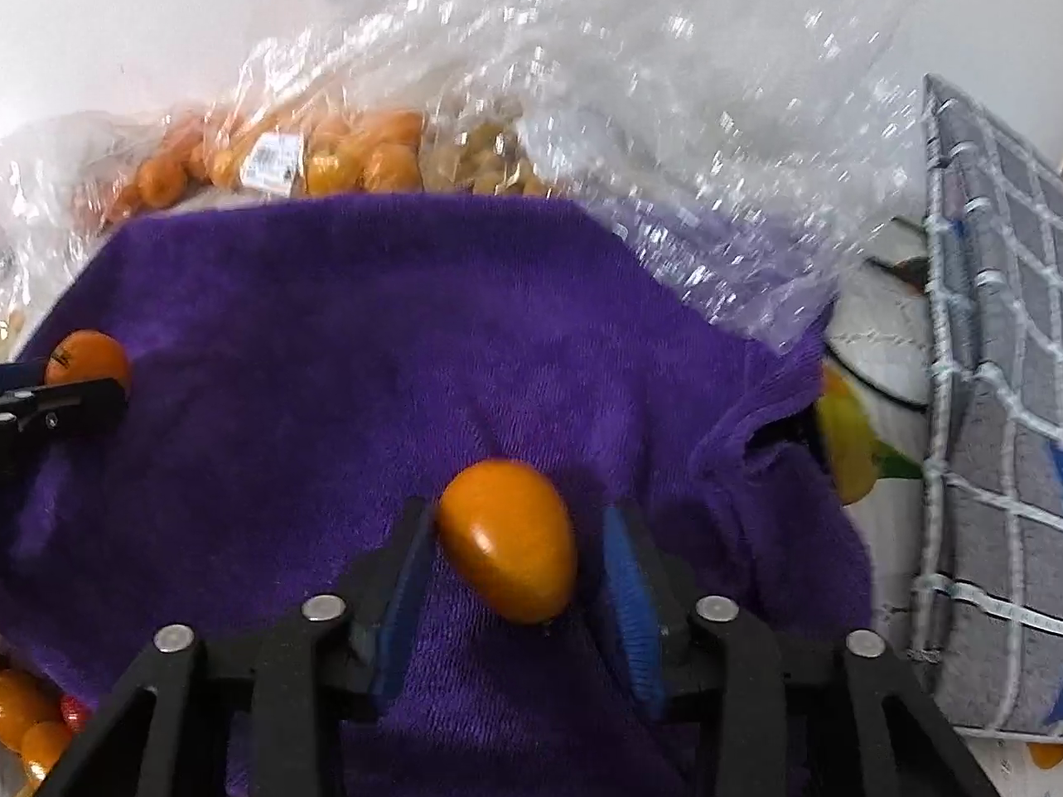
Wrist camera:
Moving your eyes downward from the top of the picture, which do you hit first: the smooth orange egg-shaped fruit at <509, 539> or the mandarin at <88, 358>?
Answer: the mandarin
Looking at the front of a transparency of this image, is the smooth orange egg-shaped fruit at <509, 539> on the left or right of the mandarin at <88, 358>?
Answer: right
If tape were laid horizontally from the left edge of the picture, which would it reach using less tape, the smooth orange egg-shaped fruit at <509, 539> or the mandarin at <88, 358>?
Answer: the mandarin
